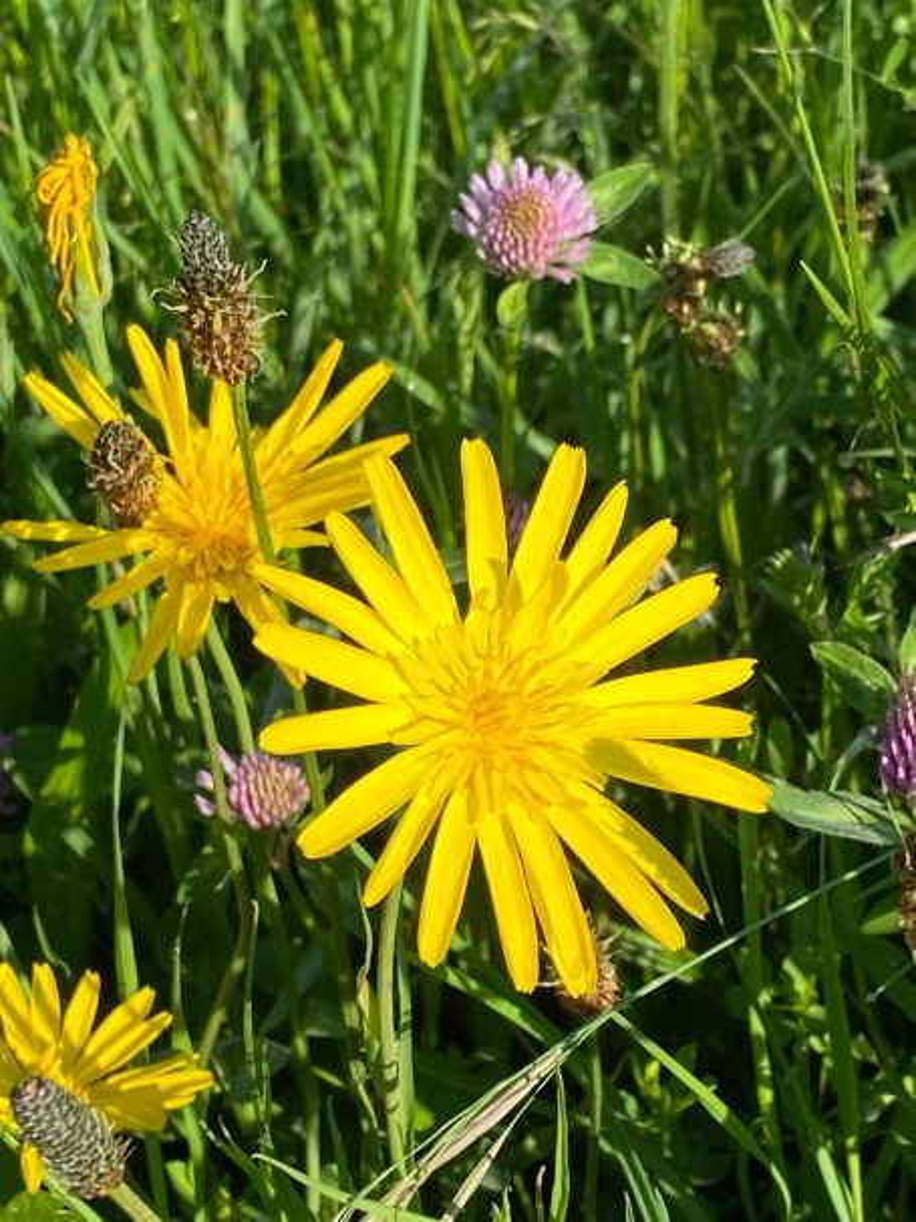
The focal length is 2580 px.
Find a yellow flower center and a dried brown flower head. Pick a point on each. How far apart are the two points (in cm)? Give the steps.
Yellow flower center: pixel (496, 709), depth ≈ 27.5 cm
Dried brown flower head: pixel (216, 304), depth ≈ 26.1 cm
Gap across the image ≈ 5.0 cm
Depth gap = 27.5 - 26.1 = 1.4 cm
Total distance = √(gap across the image² + depth gap²) = √(5.0² + 1.4²) = 5.2 cm
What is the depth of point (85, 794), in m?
0.35
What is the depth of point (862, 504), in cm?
37.4
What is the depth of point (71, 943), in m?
0.35
